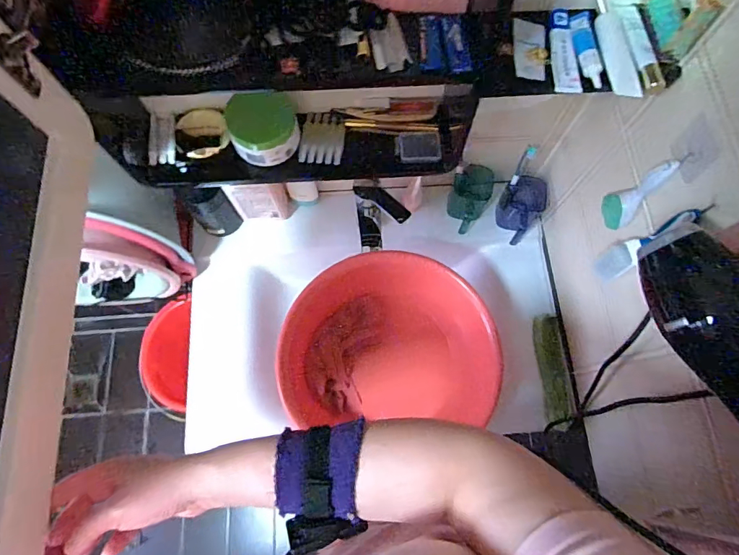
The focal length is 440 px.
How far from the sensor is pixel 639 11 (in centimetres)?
50.3

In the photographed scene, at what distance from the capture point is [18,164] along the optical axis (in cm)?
40.2

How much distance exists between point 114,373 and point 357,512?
1.769 metres

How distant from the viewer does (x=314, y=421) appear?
75.6 centimetres

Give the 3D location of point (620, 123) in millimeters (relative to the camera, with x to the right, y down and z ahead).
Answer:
(361, -222, 625)

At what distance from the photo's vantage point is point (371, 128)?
0.654 metres

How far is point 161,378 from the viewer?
1362 millimetres

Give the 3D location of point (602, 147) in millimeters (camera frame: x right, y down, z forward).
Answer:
(362, -202, 673)

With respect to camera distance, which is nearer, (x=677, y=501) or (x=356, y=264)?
(x=677, y=501)

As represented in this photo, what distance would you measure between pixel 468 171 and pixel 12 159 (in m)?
0.694

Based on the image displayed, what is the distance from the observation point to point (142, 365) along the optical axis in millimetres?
1406

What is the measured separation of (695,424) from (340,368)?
1.768 feet

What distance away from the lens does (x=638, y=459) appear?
0.632 m

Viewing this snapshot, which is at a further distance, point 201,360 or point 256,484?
point 201,360

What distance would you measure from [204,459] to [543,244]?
2.472 feet

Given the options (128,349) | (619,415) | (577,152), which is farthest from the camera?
(128,349)

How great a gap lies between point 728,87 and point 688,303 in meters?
0.236

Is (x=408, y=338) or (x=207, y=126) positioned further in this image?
(x=408, y=338)

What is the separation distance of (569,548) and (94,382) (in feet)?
6.343

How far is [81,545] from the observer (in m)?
0.360

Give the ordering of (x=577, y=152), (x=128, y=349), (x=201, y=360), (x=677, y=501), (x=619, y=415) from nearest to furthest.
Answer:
(x=677, y=501) → (x=619, y=415) → (x=577, y=152) → (x=201, y=360) → (x=128, y=349)

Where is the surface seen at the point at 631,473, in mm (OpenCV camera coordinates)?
(396, 296, 655)

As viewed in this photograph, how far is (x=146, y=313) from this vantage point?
1.888 m
